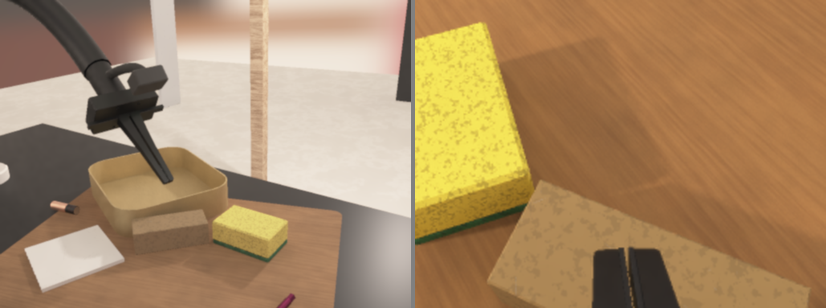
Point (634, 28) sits 27.2 centimeters from the camera.
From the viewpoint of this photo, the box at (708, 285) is 17.5 centimeters away.
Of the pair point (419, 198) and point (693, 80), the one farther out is point (693, 80).
